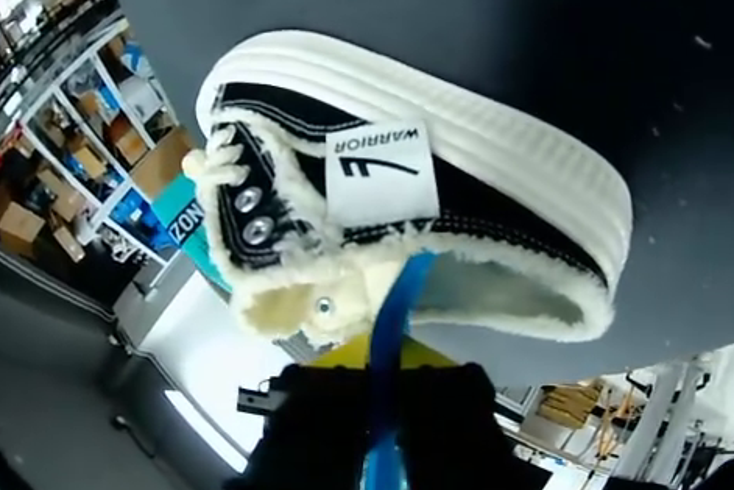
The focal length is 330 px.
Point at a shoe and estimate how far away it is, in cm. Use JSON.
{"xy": [521, 213], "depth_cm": 10.0}
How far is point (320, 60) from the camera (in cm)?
13.1
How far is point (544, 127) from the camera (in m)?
0.106
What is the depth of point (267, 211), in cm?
11.3
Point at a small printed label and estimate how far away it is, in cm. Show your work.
Position in the image: (379, 163)
Opposite edges: (326, 181), (431, 167)
Size in the image = √((431 − 326)² + (181 − 167)²) = 106 px
Real size ≈ 3.6 cm
Distance from the camera = focal length × real size / size in the image = 330 × 3.6 / 106 = 11.2 cm
